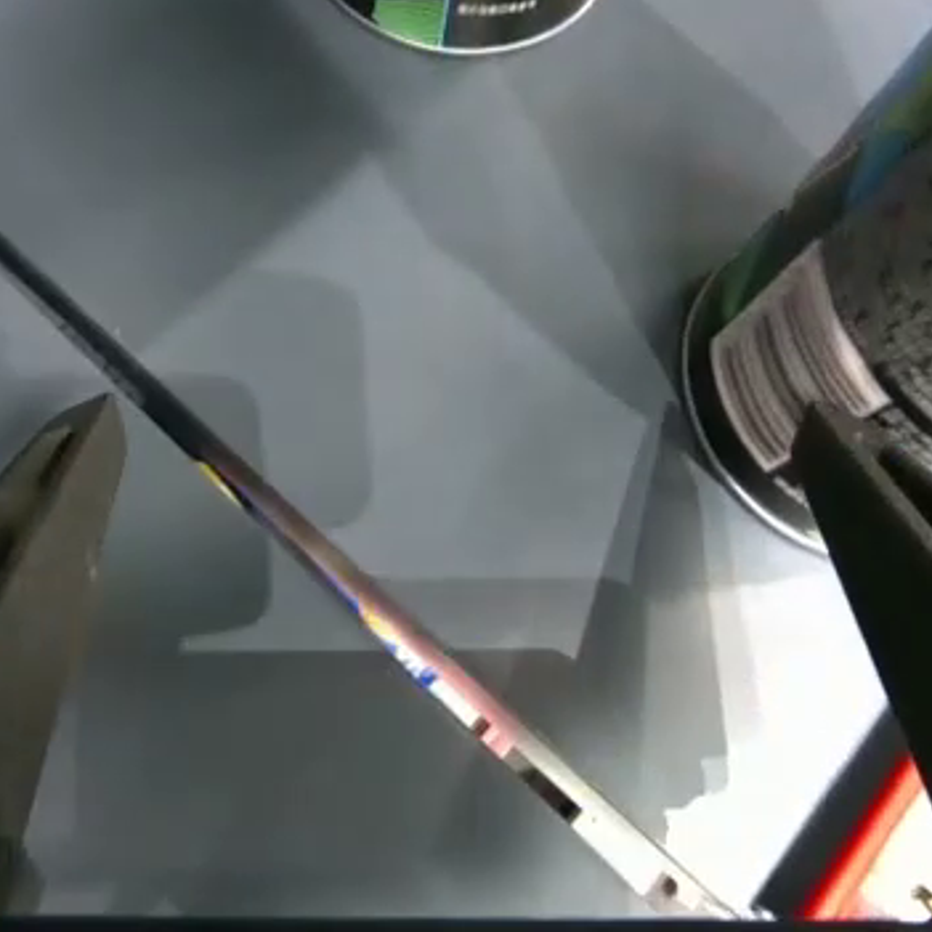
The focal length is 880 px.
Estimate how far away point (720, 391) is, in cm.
15.0
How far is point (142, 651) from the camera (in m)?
0.144
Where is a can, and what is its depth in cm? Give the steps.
Pixel: (444, 14)
Edges: (351, 15), (580, 15)
Size in pixels = 580 - 351 = 229 px
Physical size ≈ 4.8 cm
Depth = focal length · physical size / size in pixels = 880 · 4.8 / 229 = 18.4 cm
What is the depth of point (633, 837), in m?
0.139
